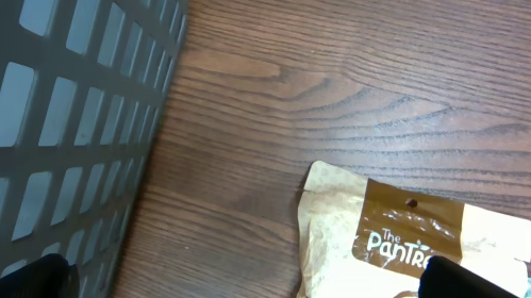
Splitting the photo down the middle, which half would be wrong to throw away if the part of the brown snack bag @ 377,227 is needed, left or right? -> Right.
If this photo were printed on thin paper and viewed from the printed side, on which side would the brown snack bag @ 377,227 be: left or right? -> Right.
